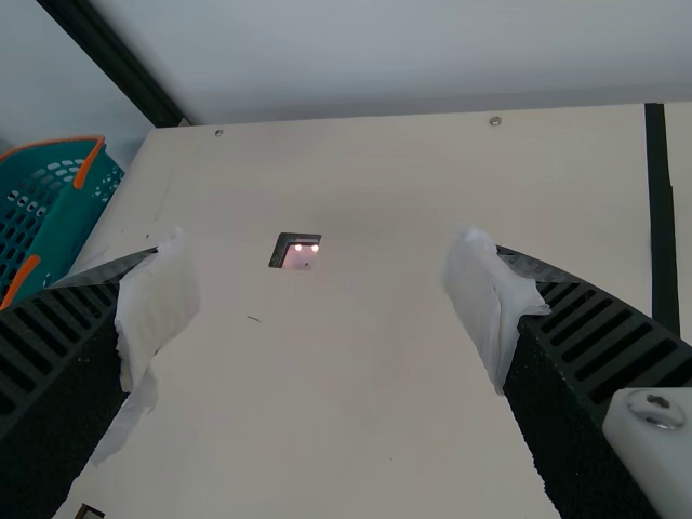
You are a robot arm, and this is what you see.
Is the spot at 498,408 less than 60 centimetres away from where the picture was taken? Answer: Yes
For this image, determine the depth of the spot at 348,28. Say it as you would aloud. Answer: Fifty-five centimetres
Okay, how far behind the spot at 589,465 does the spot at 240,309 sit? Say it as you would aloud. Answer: Forty-seven centimetres
